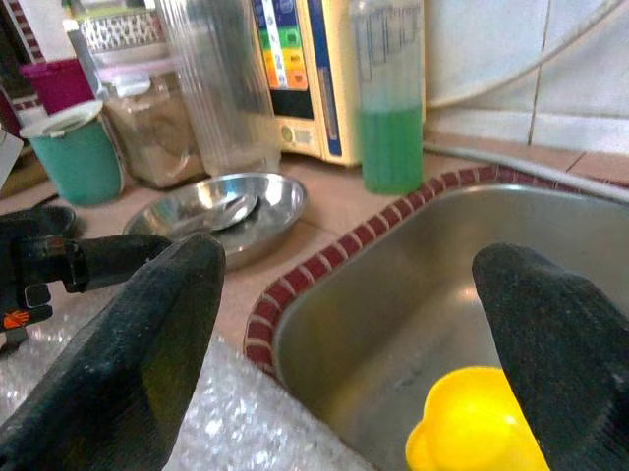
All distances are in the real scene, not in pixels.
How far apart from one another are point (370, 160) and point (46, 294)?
278 mm

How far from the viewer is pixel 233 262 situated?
29.9 centimetres

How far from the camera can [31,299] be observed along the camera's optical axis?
0.718 ft

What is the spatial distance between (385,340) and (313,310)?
0.119 m

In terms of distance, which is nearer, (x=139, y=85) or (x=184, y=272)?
(x=184, y=272)

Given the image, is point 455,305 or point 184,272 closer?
point 184,272

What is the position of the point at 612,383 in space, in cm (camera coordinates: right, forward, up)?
(4.2, 5.6, -2.2)

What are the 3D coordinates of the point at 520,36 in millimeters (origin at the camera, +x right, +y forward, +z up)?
(212, 405, 202)

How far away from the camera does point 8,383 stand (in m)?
0.220

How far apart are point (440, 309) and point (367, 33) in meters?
0.282

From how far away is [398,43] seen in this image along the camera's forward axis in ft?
1.036

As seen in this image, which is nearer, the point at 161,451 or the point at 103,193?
the point at 161,451

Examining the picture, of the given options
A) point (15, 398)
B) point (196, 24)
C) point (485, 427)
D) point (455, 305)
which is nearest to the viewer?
point (15, 398)

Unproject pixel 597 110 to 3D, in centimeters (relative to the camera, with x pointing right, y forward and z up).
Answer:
(27.7, 38.6, 11.9)

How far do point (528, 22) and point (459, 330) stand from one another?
0.324m

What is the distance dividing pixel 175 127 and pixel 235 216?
15.0 cm

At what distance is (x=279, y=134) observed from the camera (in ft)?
1.542

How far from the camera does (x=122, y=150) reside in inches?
18.66

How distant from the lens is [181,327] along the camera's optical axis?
72 mm

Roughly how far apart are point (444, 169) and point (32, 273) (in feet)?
1.220

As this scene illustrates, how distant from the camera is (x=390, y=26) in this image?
30.9cm

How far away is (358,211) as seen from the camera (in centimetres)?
37.0

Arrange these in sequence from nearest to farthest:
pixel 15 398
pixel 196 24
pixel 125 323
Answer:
pixel 125 323, pixel 15 398, pixel 196 24
